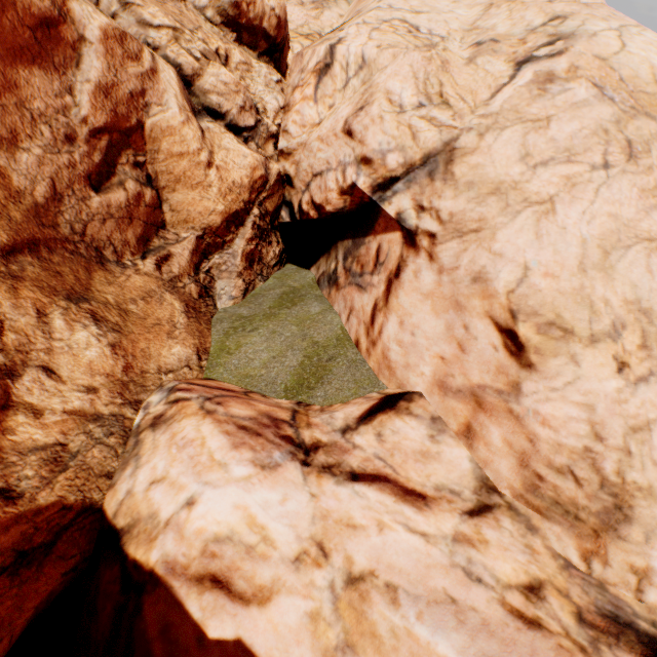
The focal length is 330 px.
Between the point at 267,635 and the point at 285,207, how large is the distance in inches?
521

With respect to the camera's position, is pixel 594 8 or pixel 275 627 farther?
pixel 594 8

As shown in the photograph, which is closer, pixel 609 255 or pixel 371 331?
pixel 609 255

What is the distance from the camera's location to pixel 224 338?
11414mm

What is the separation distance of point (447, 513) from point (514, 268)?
524cm

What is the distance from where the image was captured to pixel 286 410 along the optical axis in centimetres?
837

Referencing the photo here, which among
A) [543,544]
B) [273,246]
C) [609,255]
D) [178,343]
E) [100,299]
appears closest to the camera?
[543,544]

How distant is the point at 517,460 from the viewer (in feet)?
21.6

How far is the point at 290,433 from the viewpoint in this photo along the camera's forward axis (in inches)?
294

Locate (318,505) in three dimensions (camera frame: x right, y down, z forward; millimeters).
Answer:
(-190, 3449, 6398)

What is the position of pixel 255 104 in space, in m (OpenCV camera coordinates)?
(-2.63, -8.04, 11.78)

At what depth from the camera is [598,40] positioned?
8633 mm

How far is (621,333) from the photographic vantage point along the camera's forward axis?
612 centimetres

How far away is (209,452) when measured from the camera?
6469 mm

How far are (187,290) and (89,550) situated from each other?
745 cm

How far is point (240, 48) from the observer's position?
11.9 m

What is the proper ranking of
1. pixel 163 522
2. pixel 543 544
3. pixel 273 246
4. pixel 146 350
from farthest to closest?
pixel 273 246 → pixel 146 350 → pixel 543 544 → pixel 163 522

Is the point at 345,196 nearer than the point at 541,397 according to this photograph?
No

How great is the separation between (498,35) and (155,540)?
15.3m

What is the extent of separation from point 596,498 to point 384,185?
858 cm

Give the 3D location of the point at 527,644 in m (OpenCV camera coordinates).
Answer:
(2.89, 4.60, 4.79)

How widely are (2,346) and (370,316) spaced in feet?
27.6

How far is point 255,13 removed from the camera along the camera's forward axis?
11.4m
